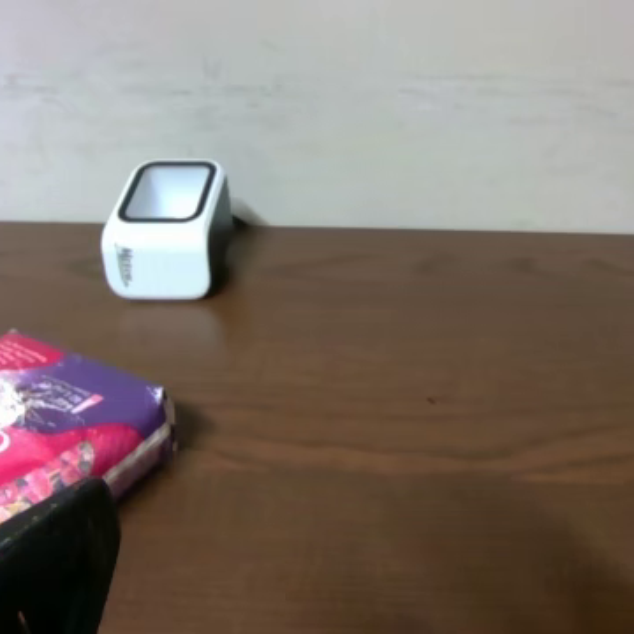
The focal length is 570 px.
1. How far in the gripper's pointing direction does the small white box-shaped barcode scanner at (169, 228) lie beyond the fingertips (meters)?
0.376 meters
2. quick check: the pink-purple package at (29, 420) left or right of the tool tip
left
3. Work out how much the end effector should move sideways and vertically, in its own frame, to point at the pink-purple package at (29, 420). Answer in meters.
0.172 meters to the left, 0.084 meters down
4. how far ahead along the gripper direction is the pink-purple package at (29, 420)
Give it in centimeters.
14.9 centimeters
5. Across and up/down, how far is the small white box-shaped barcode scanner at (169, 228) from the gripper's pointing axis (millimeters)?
183 millimeters to the left, 57 millimeters down
